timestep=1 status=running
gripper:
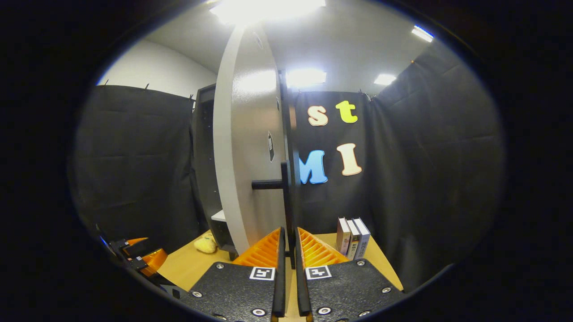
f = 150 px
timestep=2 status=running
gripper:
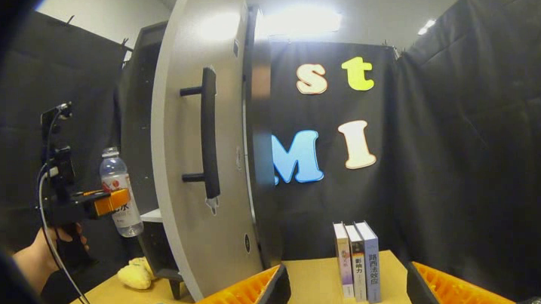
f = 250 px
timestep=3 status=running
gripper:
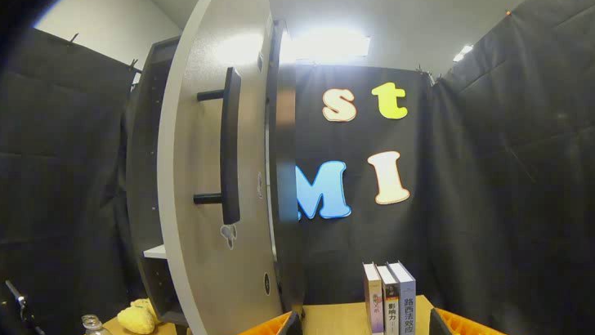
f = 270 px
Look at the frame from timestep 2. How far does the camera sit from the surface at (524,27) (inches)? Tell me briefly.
Estimated at 11.7 inches.

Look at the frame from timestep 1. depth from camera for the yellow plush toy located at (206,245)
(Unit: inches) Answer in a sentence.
It's 23.3 inches away.

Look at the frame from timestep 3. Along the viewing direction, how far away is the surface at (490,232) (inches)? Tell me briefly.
Looks like 29.8 inches.

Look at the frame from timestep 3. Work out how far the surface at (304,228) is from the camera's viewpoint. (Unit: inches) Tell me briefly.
About 45.8 inches.

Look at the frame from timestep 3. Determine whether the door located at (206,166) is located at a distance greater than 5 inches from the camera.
yes

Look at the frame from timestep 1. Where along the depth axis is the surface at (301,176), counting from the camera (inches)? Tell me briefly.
Maybe 45.1 inches.

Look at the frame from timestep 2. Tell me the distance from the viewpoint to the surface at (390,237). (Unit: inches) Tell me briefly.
Roughly 41.6 inches.

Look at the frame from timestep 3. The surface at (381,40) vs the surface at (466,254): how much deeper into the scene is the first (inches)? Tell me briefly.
by 70.1 inches

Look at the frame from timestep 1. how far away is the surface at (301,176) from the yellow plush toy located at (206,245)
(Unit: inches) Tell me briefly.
Roughly 35.5 inches.

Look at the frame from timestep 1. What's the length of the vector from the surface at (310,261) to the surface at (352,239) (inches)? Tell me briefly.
20.9 inches or so.

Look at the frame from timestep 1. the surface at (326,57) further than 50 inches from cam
yes

